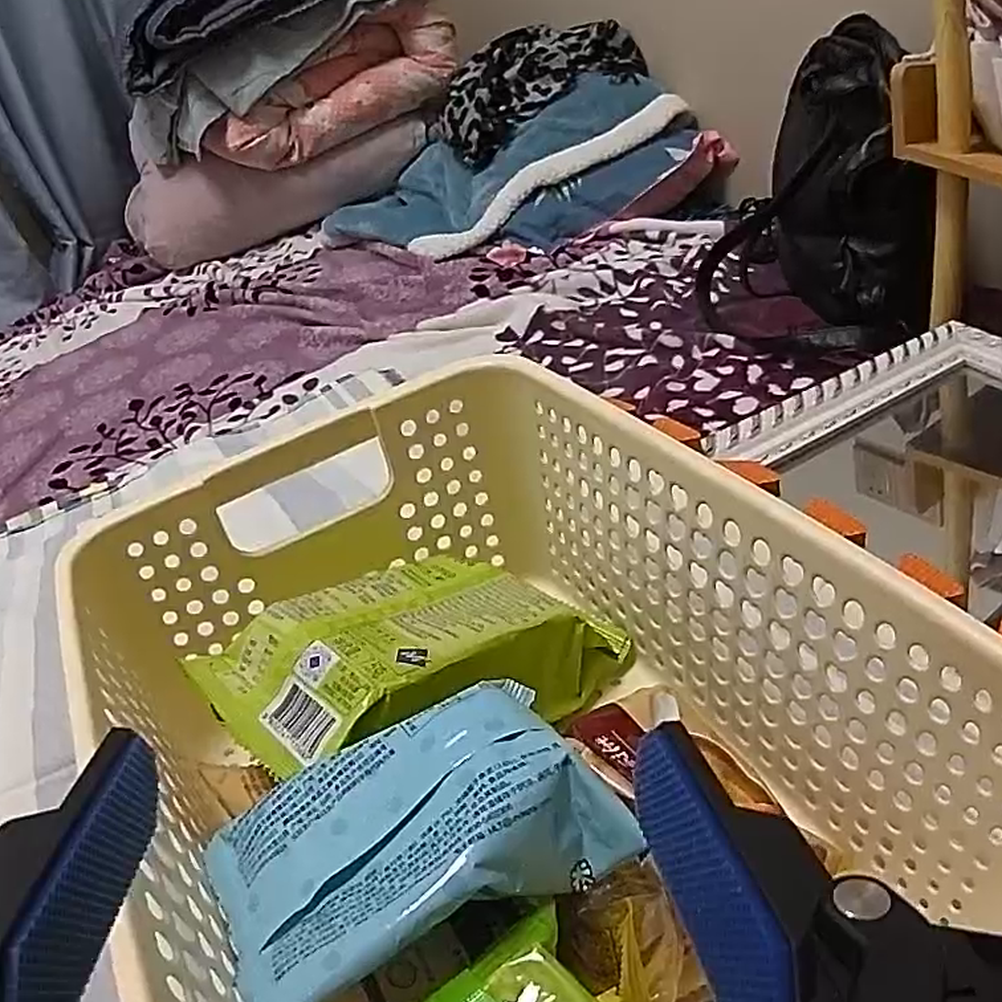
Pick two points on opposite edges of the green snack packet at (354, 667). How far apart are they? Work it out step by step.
True size ≈ 13.2 cm
Opposite edges: (207, 699), (587, 619)
Apparent size = √((587 - 207)² + (699 - 619)²) = 388 px
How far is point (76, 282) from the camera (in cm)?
145.6
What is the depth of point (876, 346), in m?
0.622
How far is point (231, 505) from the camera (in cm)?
30.7
